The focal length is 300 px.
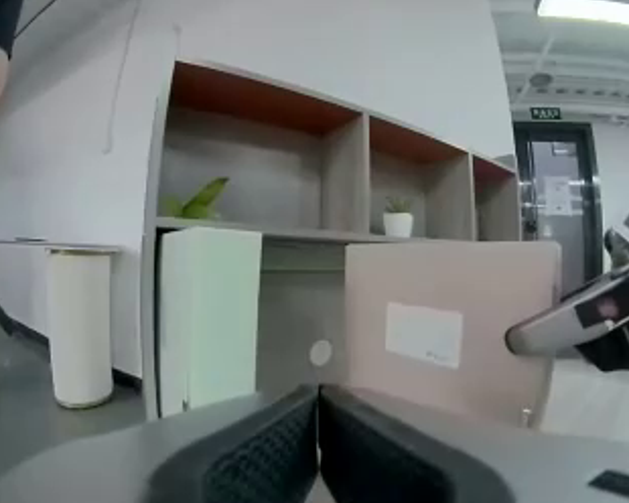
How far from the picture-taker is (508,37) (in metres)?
1.944

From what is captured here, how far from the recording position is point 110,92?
1.550 meters

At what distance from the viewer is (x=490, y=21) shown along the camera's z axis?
88.4 centimetres

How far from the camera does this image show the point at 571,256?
2963mm

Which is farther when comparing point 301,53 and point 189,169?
point 301,53

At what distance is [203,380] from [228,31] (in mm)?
1603

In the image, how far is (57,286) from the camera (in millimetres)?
1108

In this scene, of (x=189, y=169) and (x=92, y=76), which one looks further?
(x=92, y=76)

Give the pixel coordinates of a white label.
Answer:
(423, 333)

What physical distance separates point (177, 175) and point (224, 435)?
1.534 ft

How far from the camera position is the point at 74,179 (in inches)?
64.23

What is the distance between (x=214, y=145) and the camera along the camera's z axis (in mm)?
488

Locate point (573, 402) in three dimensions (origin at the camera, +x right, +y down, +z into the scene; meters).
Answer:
(0.550, 0.328, 0.506)

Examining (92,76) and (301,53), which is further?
(92,76)

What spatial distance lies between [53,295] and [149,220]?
1264 millimetres

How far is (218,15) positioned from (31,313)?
2432mm

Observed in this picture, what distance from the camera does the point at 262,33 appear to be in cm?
119.4

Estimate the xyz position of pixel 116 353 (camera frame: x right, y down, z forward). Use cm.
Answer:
(-103.6, 54.9, 140.8)
